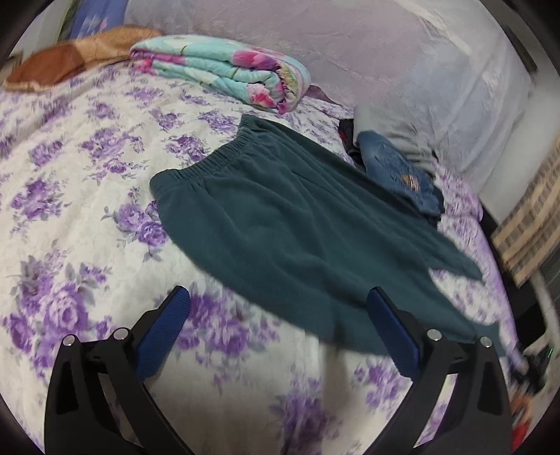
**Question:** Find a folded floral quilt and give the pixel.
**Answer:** (224, 74)

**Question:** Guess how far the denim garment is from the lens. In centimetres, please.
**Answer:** 35.8 cm

